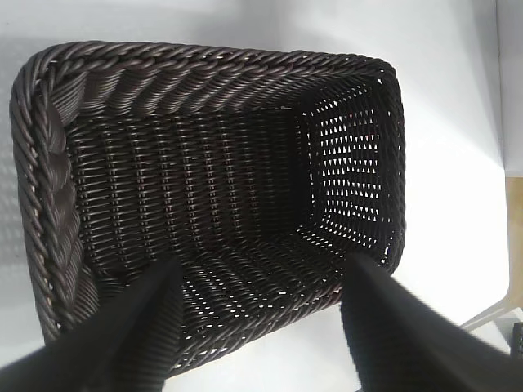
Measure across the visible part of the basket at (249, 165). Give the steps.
Physical size: about 19.0 cm
Edge pixels: (206, 46), (209, 360)
Size in the image = sqrt((209 - 206)^2 + (360 - 46)^2) = 314 px
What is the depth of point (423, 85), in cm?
54.2
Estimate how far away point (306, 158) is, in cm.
42.3
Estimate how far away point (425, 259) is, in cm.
56.3
